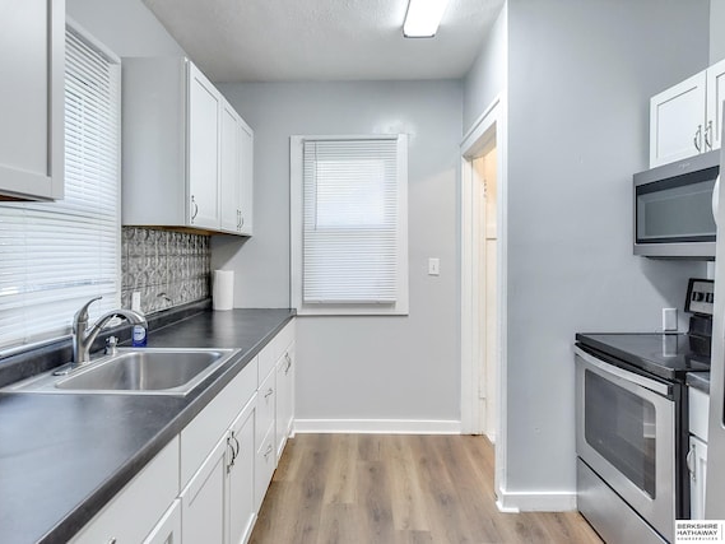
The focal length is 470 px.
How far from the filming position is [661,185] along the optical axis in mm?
2035

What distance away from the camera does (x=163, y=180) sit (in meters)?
2.05

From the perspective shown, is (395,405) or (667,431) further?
(395,405)

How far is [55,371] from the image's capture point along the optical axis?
4.94ft

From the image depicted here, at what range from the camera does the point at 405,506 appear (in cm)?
236

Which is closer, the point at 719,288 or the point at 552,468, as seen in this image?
the point at 719,288

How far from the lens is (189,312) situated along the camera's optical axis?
283 cm

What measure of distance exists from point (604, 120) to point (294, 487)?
247 centimetres

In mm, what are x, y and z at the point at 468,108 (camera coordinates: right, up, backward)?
(706, 1090, -3124)

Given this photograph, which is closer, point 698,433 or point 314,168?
point 698,433

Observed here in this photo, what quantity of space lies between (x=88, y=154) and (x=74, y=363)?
31.4 inches

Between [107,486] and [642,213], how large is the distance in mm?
2333

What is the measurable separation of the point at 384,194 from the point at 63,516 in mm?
2832

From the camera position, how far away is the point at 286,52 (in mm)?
2852

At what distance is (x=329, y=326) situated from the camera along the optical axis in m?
3.36

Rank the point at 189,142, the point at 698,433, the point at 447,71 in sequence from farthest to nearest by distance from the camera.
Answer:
the point at 447,71 → the point at 189,142 → the point at 698,433

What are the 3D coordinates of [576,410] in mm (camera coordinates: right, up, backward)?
(1045, -678, -2289)

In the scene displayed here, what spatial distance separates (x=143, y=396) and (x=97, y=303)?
33.8 inches

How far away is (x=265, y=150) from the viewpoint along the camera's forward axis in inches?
131

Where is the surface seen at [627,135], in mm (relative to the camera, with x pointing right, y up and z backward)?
(1292, 665, -2287)

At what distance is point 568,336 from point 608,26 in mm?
1531

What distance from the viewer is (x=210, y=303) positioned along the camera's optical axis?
3.26 m

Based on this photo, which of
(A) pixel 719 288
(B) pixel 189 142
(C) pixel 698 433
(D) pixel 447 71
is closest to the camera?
(A) pixel 719 288
